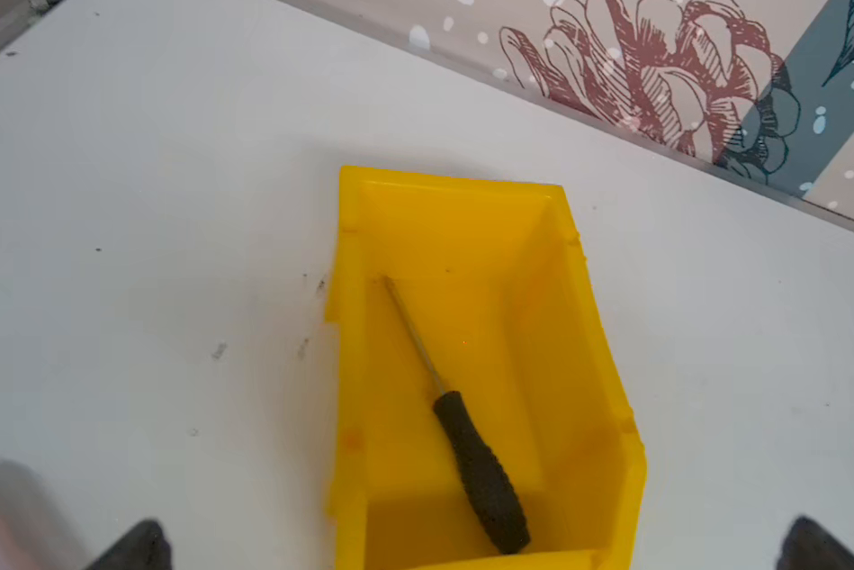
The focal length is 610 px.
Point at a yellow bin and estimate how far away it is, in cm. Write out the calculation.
Pixel: (584, 327)
Edges: (337, 412), (633, 411)
Apparent size = sqrt((633 - 337)^2 + (412 - 411)^2) = 296 px
Actual size ≈ 12.3 cm
Depth = focal length * actual size / apparent size = 610 * 12.3 / 296 = 25.3 cm
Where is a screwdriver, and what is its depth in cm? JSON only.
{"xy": [476, 444], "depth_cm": 29.3}
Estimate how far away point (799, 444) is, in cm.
36.8
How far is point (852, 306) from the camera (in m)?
0.456
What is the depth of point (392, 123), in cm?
43.4
